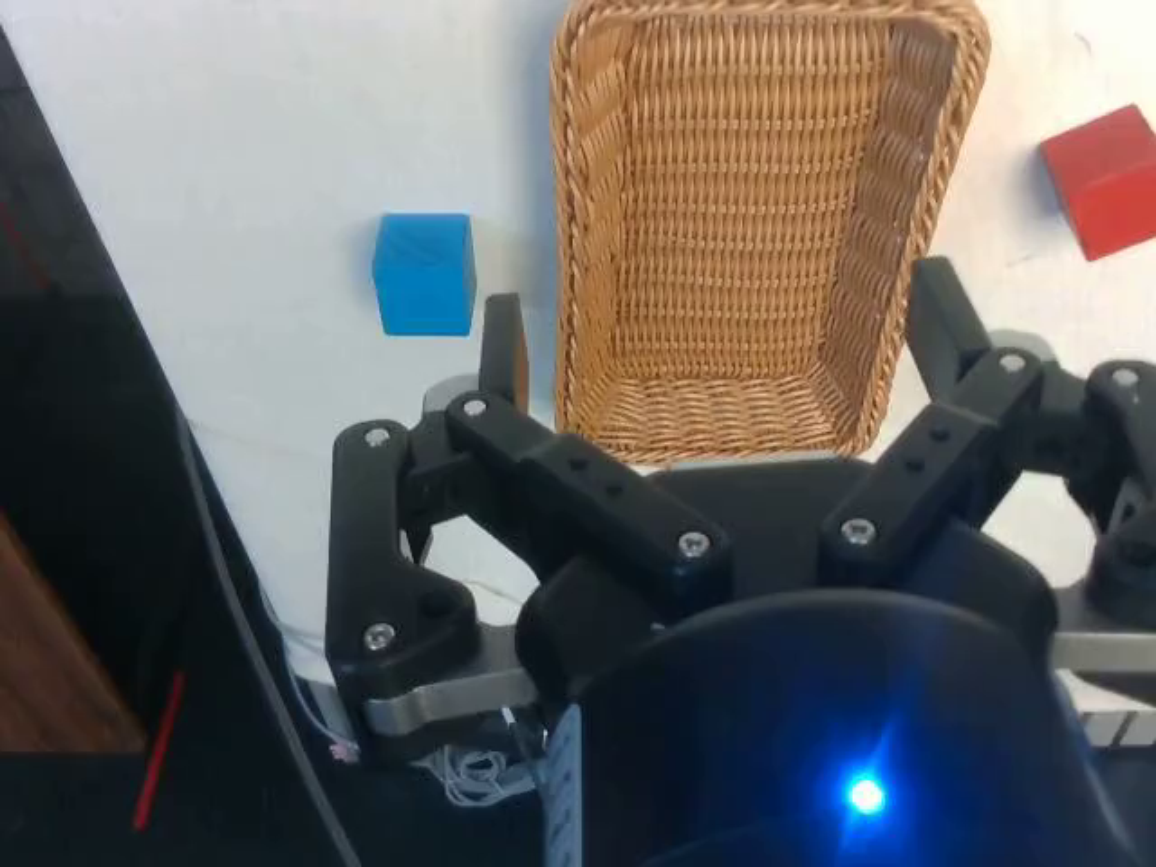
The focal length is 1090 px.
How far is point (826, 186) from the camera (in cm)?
59.1
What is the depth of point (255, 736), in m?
1.181
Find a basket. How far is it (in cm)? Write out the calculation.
Pixel: (755, 152)
Edge pixels: (559, 232), (931, 232)
Size in pixels = 931 − 559 = 372 px
Actual size ≈ 18.6 cm
Distance from the camera = focal length × actual size / size in pixels = 1090 × 18.6 / 372 = 54.5 cm
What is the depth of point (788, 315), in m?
0.652
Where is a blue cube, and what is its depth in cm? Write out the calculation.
Pixel: (423, 261)
Edge pixels: (423, 214), (423, 335)
Size in pixels = 335 − 214 = 121 px
Actual size ≈ 6.8 cm
Distance from the camera = focal length × actual size / size in pixels = 1090 × 6.8 / 121 = 61.3 cm
